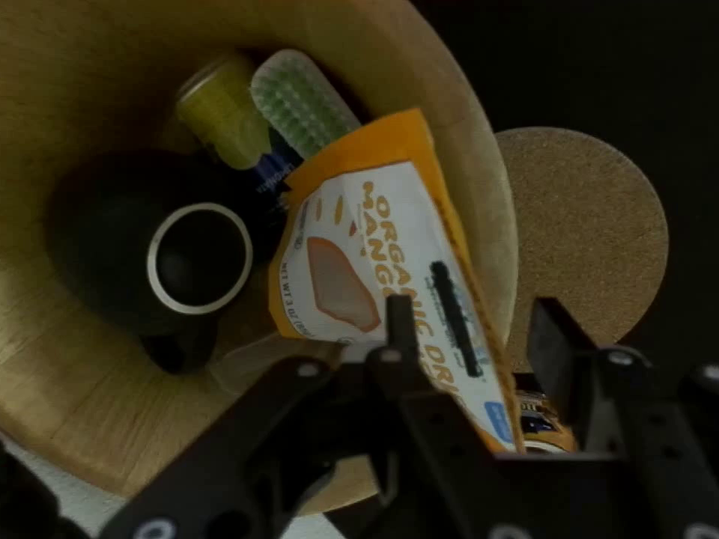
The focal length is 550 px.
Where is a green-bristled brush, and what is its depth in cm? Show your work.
Position in the image: (297, 99)
Opposite edges: (271, 124), (328, 81)
Apparent size = sqrt((328 - 271)^2 + (124 - 81)^2) = 71 px
Real size ≈ 3.9 cm
Depth = focal length * real size / apparent size = 550 * 3.9 / 71 = 30.2 cm
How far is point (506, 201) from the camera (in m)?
0.222
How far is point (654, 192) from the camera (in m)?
0.353
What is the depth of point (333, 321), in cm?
27.0
